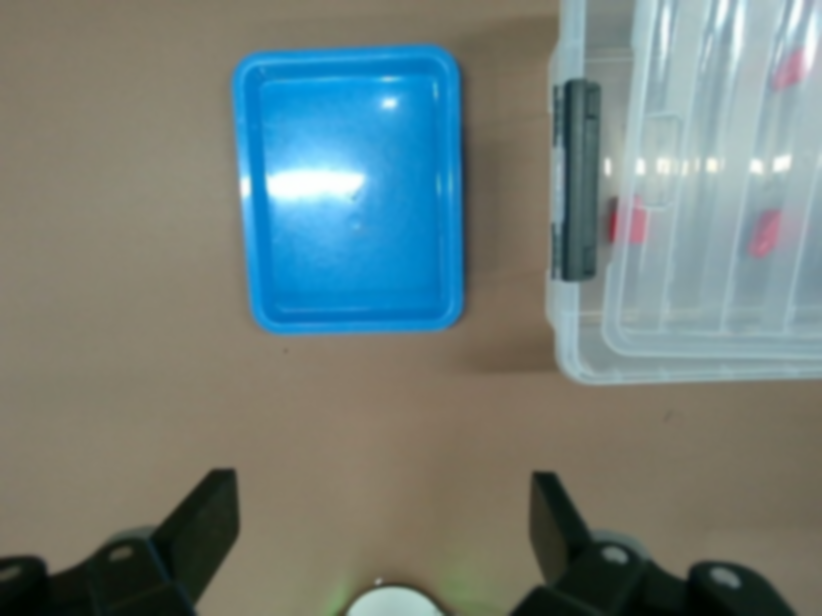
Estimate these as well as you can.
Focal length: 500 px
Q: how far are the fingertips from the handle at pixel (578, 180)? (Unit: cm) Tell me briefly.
Measured from the fingertips, the handle at pixel (578, 180) is 37.0 centimeters away.
